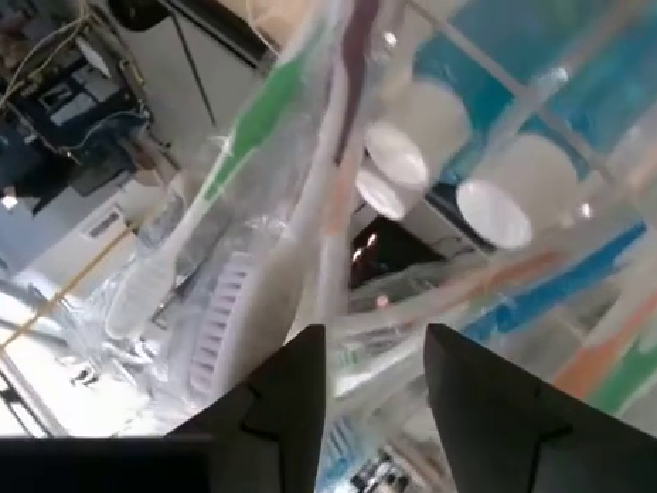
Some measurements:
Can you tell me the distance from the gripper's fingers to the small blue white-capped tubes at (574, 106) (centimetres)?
7.3 cm
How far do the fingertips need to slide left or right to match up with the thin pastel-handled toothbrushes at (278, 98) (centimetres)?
2.7 cm to the left
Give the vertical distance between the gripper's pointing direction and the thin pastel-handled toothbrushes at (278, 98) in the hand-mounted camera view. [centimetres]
5.4 cm up
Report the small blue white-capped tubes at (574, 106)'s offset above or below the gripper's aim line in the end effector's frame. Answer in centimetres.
5.2 cm up
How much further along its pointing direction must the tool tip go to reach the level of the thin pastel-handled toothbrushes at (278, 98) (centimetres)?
5.5 cm
